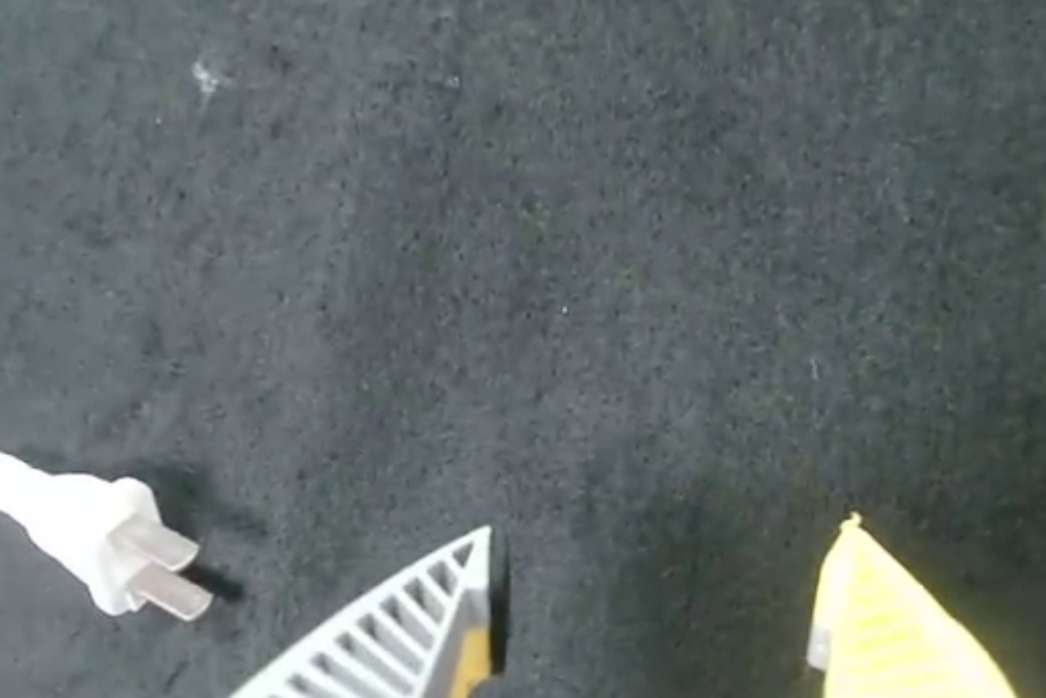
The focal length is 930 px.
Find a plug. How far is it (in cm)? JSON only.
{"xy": [82, 541], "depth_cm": 15.8}
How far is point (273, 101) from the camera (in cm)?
17.8
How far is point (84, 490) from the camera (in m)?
0.161
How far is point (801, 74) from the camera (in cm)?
17.0
